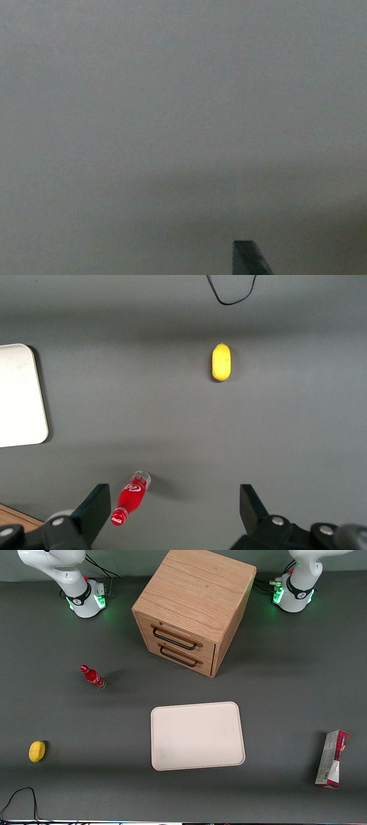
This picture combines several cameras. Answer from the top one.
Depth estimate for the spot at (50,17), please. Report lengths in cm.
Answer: About 52.5 cm from the camera.
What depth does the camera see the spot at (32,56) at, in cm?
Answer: Roughly 53.0 cm.
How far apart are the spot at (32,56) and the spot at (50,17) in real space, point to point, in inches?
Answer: The distance is about 2.1 in.
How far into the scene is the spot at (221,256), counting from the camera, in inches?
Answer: Maybe 23.9 in.
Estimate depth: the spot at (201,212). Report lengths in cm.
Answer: Estimated at 59.1 cm.
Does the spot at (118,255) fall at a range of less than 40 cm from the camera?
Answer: nope
